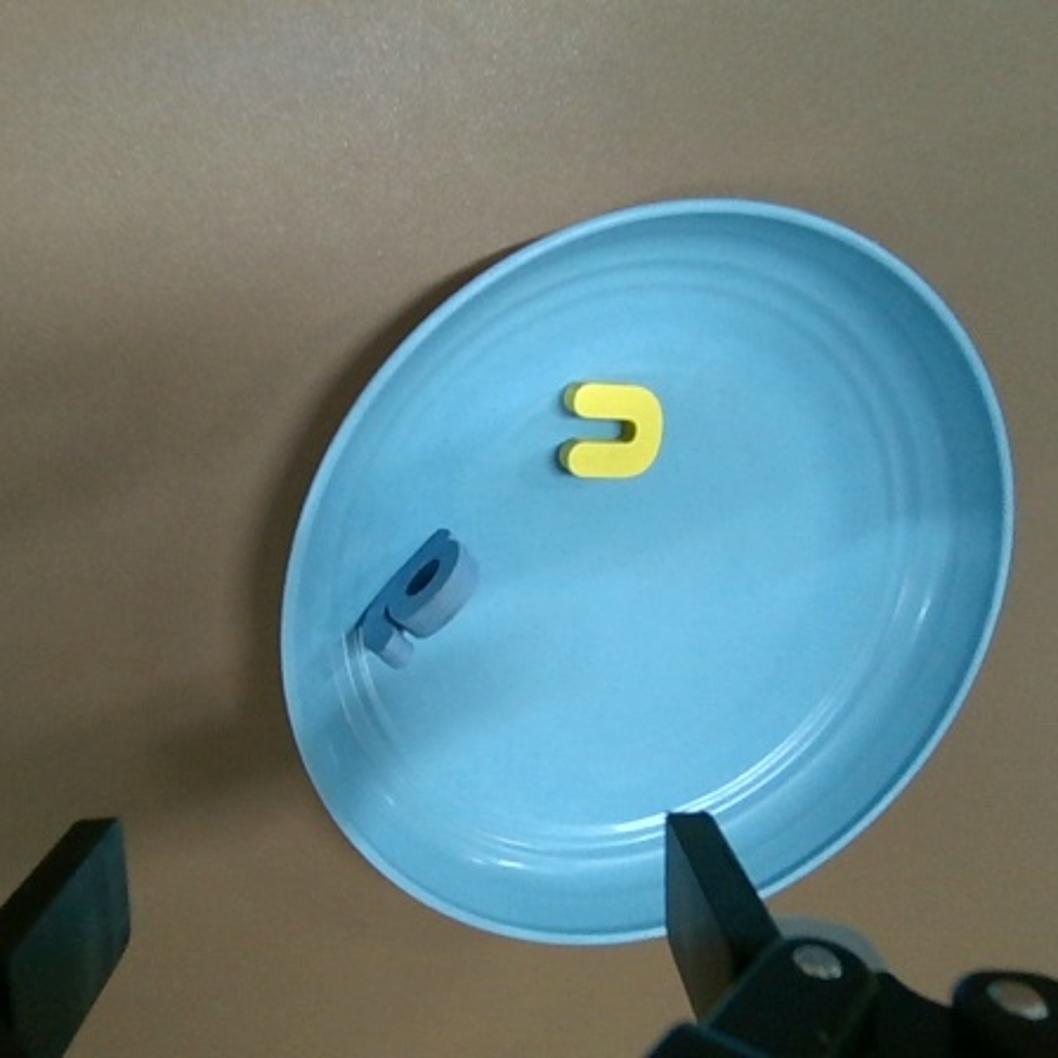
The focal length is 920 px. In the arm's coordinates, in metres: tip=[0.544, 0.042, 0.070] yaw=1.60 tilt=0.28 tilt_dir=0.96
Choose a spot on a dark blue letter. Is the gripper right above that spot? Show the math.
Dark blue letter: pixel (419, 601)
Where the gripper would land: (353, 671)
Offset right in the image: about 0.015 m
Offset up in the image: about 0.021 m
Image right, in the arm's axes = (cos(yaw), sin(yaw)) = (cos(1.60), sin(1.60)) = (-0.029, 1.000)
Image up, in the arm's axes = (-sin(yaw), cos(yaw)) = (-1.000, -0.029)
Move = offset right * image right + offset up * image up = 0.015 * (-0.029, 1.000) + 0.021 * (-1.000, -0.029) = (-0.021, 0.014) m
Target = tip + move = (0.544, 0.042) + (-0.021, 0.014) = (0.523, 0.056) m
Length of the move = sqrt((-0.021)^2 + 0.014^2) = 0.025 m
Lined up (within 0.02 m)? 0.025 >= 0.02, so no
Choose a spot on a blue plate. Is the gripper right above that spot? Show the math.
Blue plate: pixel (877, 704)
Where the gripper would land: (353, 671)
Offset right in the image: about 0.151 m
Offset up in the image: about -0.031 m
Image right, in the arm's axes = (cos(yaw), sin(yaw)) = (cos(1.60), sin(1.60)) = (-0.029, 1.000)
Image up, in the arm's axes = (-sin(yaw), cos(yaw)) = (-1.000, -0.029)
Move = offset right * image right + offset up * image up = 0.151 * (-0.029, 1.000) + (-0.031) * (-1.000, -0.029) = (0.027, 0.152) m
Target = tip + move = (0.544, 0.042) + (0.027, 0.152) = (0.571, 0.194) m
Length of the move = sqrt(0.027^2 + 0.152^2) = 0.154 m
Lined up (within 0.02 m)? 0.154 >= 0.02, so no
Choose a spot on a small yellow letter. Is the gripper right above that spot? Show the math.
Small yellow letter: pixel (645, 430)
Where the gripper would land: (353, 671)
Offset right in the image: about 0.075 m
Offset up in the image: about 0.055 m
Image right, in the arm's axes = (cos(yaw), sin(yaw)) = (cos(1.60), sin(1.60)) = (-0.029, 1.000)
Image up, in the arm's axes = (-sin(yaw), cos(yaw)) = (-1.000, -0.029)
Move = offset right * image right + offset up * image up = 0.075 * (-0.029, 1.000) + 0.055 * (-1.000, -0.029) = (-0.057, 0.073) m
Target = tip + move = (0.544, 0.042) + (-0.057, 0.073) = (0.487, 0.115) m
Length of the move = sqrt((-0.057)^2 + 0.073^2) = 0.093 m
Lined up (within 0.02 m)? 0.093 >= 0.02, so no
